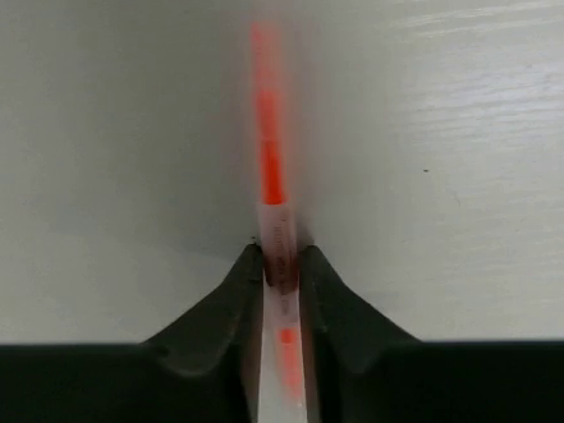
Measured from the camera, pixel (x=7, y=332) is 0.18 m away.
The actual distance between pixel (x=88, y=107) and pixel (x=7, y=332) is close to 0.10 m.
Measured in 3D, the distance from pixel (x=393, y=4) to pixel (x=482, y=234) is 0.07 m.
The camera is separated from pixel (x=45, y=223) by 0.15 m.
From where the picture was taken, pixel (x=482, y=234) is about 0.14 m away.
Of pixel (x=393, y=4) and pixel (x=464, y=174), the lower depth value goes to pixel (x=393, y=4).
